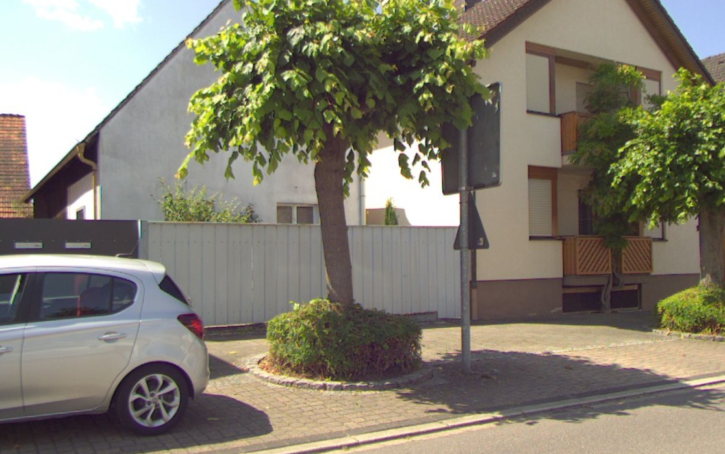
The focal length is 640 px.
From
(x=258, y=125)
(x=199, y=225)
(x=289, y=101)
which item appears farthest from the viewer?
(x=199, y=225)

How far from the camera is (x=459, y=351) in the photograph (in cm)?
840

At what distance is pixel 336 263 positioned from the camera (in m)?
8.30

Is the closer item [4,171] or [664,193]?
[664,193]

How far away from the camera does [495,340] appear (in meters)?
10.5

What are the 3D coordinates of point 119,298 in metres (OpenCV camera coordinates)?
(-2.16, 0.61, 5.56)

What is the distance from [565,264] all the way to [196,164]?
28.7ft

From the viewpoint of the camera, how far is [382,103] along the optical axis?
788 centimetres

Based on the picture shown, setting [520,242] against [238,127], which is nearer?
[238,127]

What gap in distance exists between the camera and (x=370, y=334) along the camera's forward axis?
25.5 feet

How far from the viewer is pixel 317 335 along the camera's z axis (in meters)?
7.78

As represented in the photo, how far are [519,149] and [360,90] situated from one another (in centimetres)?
845

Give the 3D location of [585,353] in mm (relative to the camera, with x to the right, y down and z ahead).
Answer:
(3274, 1800, 9613)

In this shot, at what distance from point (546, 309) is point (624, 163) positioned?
358 centimetres

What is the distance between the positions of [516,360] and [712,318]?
18.7ft

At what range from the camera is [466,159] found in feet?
28.1

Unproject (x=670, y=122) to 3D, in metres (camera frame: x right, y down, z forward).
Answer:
(5.71, -1.86, 12.24)

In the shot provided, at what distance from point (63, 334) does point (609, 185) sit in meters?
12.8

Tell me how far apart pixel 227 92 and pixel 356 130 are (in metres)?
1.59

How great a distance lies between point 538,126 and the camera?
1522 centimetres

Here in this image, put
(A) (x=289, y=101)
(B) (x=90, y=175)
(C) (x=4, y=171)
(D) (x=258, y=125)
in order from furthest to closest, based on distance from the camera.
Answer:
(C) (x=4, y=171) → (B) (x=90, y=175) → (D) (x=258, y=125) → (A) (x=289, y=101)

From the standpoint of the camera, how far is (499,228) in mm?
14500

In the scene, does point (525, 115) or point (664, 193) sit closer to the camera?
point (664, 193)
